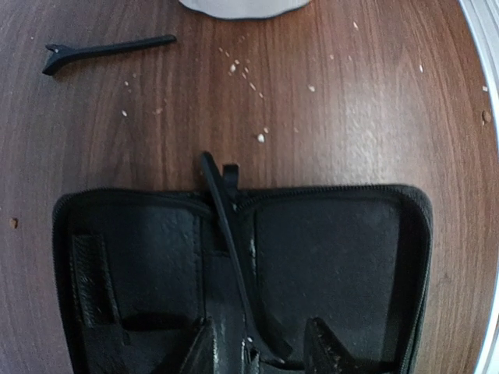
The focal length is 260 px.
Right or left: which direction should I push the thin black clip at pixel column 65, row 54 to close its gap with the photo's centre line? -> right
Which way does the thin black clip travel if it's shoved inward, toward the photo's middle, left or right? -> right
